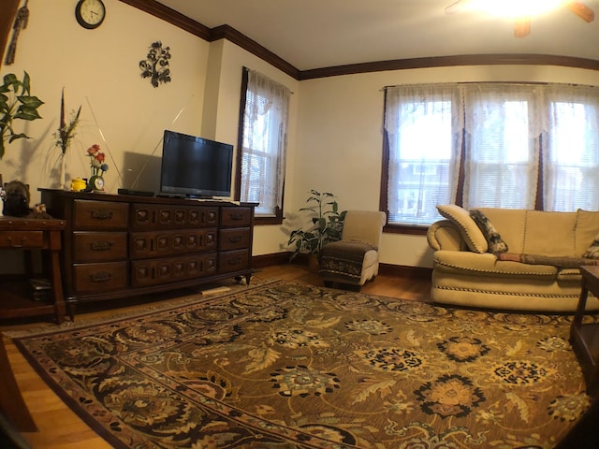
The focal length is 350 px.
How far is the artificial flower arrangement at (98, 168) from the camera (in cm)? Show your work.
Opposite edges: (97, 144), (98, 191)
Actual size ≈ 35.3 cm
Apparent size = √((98 - 97)² + (191 - 144)²) = 47 px
Distance = focal length · actual size / apparent size = 350 · 35.3 / 47 = 262.9 cm
